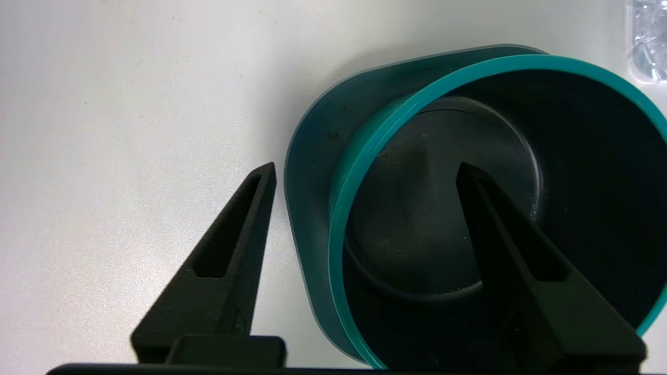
What is the distance between the camera and pixel 117,306, in inches? Return JSON.
Answer:
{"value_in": 6.3}
Identify whichever of the grey dish at 308,171 and pixel 496,65 lies farther from the camera. Return JSON.
Answer:
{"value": "grey dish at 308,171"}
From the viewpoint of this shot, is the teal saucepan at 338,218 under 2.5 inches away? Return JSON.
Answer:
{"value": false}
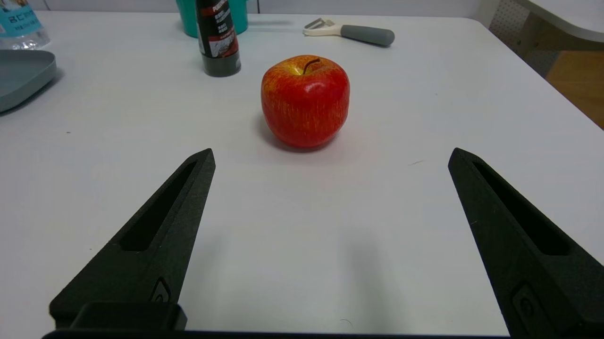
What is the distance between the camera and the saucepan at 186,19, in inches? Return JSON.
Answer:
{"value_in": 18.6}
Identify whichever of pixel 495,126 and pixel 339,284 lies farther from the camera. Return JSON.
Answer:
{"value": "pixel 495,126"}
From the viewpoint of this shot, is pixel 62,230 under 4 inches away? Return JSON.
Answer:
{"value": false}
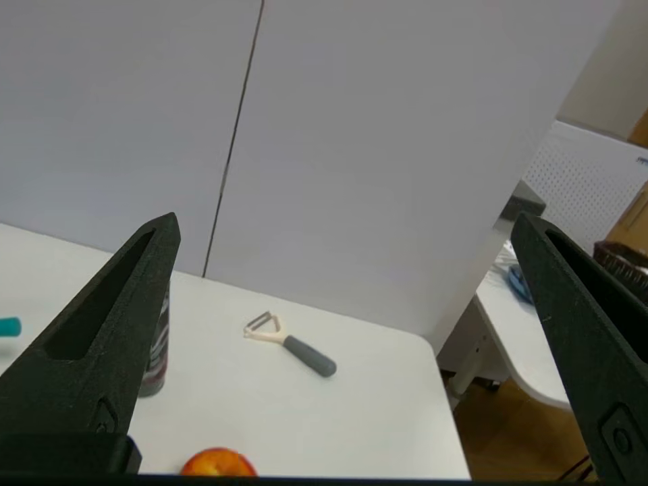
What is the distance between the camera and pixel 476,358, in inches? Return JSON.
Answer:
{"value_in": 42.0}
Identify whichever of pixel 247,293 and pixel 103,59 lies farther from the camera. Return JSON.
Answer:
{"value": "pixel 247,293"}
From the viewpoint of this shot, is pixel 479,361 under 94 inches away? Return JSON.
Answer:
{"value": true}
